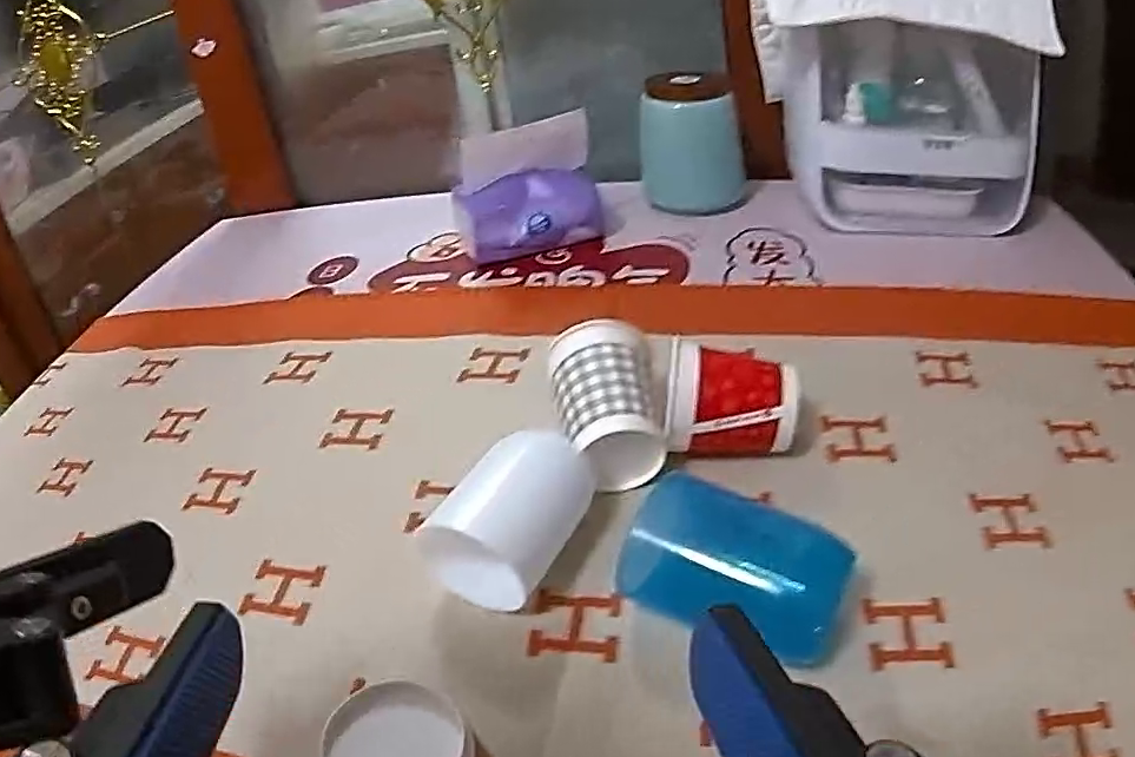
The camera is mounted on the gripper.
Input: If things can only be pushed rightward in the camera's view, which of the red cup located at (728, 402) or the white cup located at (499, 531) should be pushed to widen the gap between them? Answer in JSON.
Output: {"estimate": "the red cup"}
Input: Tracing a straight line with your finger from the white cup located at (499, 531) toward the blue cup located at (701, 546), do you move left or right? Answer in JSON.
Output: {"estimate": "right"}
Input: Would the red cup located at (728, 402) have a bigger row number than the blue cup located at (701, 546) in an image array where row 0 is the top? Answer in JSON.
Output: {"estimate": "no"}
